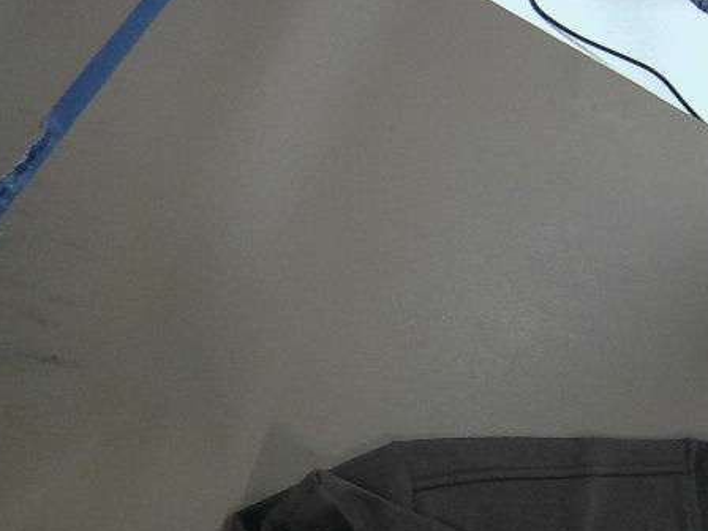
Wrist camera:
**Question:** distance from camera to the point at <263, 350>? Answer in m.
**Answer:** 0.269 meters, roughly.

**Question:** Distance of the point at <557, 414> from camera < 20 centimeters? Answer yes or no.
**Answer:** No

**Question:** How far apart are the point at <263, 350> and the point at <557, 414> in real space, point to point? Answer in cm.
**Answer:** roughly 12.4 centimeters

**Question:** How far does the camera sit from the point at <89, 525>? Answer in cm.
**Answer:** About 22.4 centimeters from the camera.

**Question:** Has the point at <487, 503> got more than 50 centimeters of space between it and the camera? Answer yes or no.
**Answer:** No

